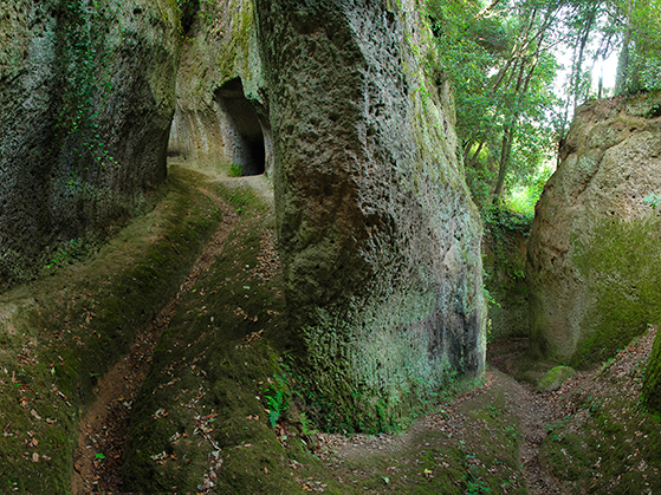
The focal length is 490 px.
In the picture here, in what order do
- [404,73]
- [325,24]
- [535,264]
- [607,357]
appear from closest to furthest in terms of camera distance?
[325,24] → [404,73] → [607,357] → [535,264]

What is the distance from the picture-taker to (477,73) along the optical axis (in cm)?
1647

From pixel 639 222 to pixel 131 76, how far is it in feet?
41.2

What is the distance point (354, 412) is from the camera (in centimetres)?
727

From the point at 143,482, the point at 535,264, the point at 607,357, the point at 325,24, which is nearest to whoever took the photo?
the point at 143,482

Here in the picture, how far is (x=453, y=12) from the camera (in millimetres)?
16941

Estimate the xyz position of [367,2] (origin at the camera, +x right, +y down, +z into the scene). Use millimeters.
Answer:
(503, -3331, 6711)

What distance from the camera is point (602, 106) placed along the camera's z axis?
576 inches

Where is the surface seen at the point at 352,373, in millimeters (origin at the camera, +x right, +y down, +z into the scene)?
(339, 1881, 7346)

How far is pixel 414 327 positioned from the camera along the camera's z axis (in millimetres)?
8971

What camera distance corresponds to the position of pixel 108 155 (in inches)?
369

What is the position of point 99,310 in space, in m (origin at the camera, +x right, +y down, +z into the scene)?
(-3.77, 1.03, 8.20)

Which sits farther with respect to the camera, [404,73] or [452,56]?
[452,56]

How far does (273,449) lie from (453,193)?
24.2 feet

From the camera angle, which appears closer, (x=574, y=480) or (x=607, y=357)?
(x=574, y=480)

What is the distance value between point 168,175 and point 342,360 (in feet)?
29.9

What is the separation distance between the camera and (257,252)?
33.3 feet

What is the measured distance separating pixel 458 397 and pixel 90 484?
706cm

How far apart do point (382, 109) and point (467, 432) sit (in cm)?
548

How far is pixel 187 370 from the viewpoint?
23.0ft

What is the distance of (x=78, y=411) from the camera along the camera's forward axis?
256 inches

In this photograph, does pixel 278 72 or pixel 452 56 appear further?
pixel 452 56

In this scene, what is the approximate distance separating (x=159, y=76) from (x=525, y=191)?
23.5m
